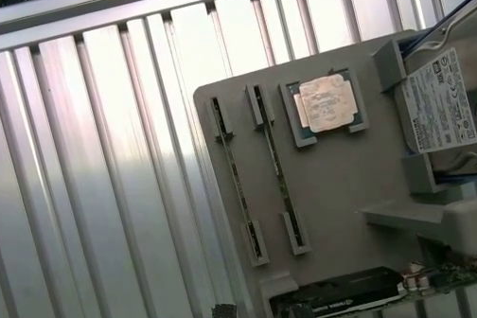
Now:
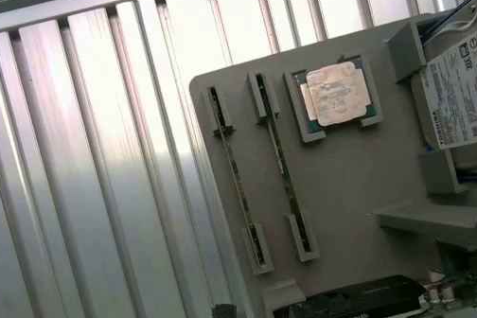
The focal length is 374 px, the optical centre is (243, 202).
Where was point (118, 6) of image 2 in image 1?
[129, 23]
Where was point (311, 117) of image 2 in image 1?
[304, 125]
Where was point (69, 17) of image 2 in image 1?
[84, 33]
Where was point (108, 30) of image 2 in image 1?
[119, 45]
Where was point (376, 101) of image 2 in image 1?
[362, 110]
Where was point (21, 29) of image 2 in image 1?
[40, 44]
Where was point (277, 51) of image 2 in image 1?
[273, 63]
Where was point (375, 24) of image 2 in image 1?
[362, 39]
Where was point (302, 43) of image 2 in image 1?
[296, 56]
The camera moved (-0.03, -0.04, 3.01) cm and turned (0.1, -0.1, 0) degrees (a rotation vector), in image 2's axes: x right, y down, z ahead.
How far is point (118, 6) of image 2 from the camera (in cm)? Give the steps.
In image 1: (129, 23)
Lens distortion: small
Corrected for the turn = (129, 23) rotated by (-0.1, 0.1, 0) degrees = (130, 24)
Parallax in y = 24 − 6 = 18 px
Pixels from centre = 24 − 202 = -178 px
Depth = (focal length × move down − pixels from centre × move ahead) ÷ parallax = (374 × (-0.04) − (-178) × 3.01) ÷ 18 = (-14.96 − (-535.78)) ÷ 18 = 520.82 ÷ 18 = 28.9 cm
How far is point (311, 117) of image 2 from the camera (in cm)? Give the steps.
In image 1: (304, 125)
Lens distortion: small
Corrected for the turn = (304, 125) rotated by (-0.1, 0.1, 0) degrees = (305, 126)
Parallax in y = 126 − 117 = 9 px, too small to triangulate
Depth ≈ 28.2 cm
